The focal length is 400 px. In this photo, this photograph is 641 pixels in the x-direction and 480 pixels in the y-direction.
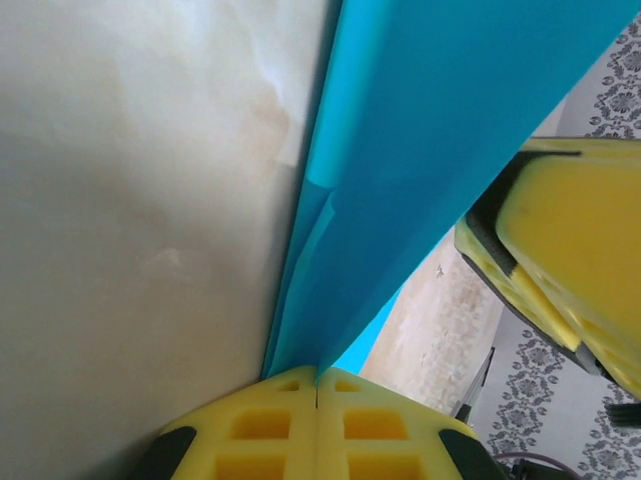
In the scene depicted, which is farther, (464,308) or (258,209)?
(464,308)

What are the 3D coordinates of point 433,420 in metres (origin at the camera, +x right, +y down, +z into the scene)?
(0.020, 0.030, 0.066)

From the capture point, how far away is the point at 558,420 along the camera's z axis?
643 millimetres

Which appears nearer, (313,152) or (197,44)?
(197,44)

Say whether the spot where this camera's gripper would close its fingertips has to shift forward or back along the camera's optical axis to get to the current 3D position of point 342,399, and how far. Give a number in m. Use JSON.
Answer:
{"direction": "back", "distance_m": 0.020}

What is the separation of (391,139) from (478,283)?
273mm

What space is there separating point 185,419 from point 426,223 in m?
0.053

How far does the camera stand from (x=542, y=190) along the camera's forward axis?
0.210 feet

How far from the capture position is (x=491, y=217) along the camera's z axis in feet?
0.234

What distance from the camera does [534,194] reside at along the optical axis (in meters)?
0.065

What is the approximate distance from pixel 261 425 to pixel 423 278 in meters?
0.117

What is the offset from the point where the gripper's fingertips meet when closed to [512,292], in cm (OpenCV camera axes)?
(5.2, -2.1, 1.0)

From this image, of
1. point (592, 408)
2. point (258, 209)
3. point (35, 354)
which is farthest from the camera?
point (592, 408)

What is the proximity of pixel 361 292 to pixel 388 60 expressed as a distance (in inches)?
1.66

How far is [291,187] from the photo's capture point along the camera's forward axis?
0.076 meters

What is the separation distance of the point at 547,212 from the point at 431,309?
14.4cm

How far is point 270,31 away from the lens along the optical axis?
6.1 cm

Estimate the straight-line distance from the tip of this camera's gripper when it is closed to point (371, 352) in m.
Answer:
0.051

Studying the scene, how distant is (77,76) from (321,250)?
49mm

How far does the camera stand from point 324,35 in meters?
0.071

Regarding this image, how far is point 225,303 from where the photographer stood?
0.069m

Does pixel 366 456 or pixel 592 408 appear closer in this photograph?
pixel 366 456

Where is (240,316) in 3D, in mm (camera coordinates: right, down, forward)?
(-14, 14, 74)

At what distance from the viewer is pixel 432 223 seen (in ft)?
0.224

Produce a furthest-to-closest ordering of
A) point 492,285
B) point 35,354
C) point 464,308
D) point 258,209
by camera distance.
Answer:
1. point 464,308
2. point 492,285
3. point 258,209
4. point 35,354

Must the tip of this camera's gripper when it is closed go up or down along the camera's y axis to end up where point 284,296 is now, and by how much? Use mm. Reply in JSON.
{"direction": "up", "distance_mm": 24}

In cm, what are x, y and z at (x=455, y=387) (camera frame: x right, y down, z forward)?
(13.5, 13.8, 37.5)
